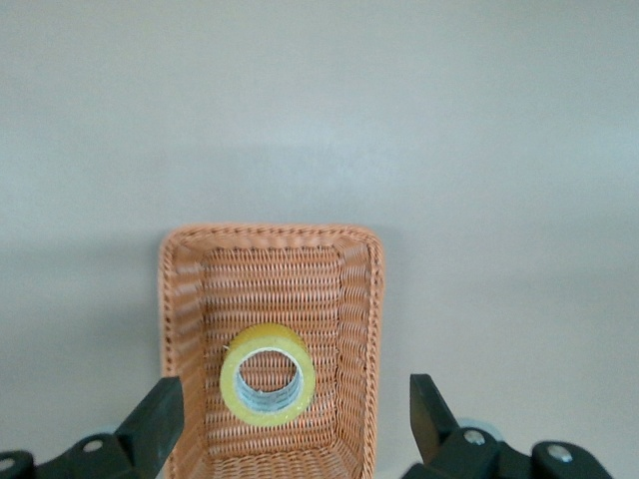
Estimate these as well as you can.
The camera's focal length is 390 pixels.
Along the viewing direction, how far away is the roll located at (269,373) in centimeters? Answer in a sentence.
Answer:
That's 48.2 cm.
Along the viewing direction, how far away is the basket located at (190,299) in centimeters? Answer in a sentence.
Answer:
That's 43.7 cm.
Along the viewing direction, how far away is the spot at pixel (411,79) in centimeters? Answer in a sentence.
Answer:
That's 46.3 cm.
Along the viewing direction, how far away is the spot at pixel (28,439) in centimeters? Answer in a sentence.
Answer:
That's 43.8 cm.
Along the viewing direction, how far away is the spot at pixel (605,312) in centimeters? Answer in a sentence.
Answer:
That's 54.2 cm.
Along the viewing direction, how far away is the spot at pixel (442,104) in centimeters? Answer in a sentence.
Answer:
That's 47.3 cm.
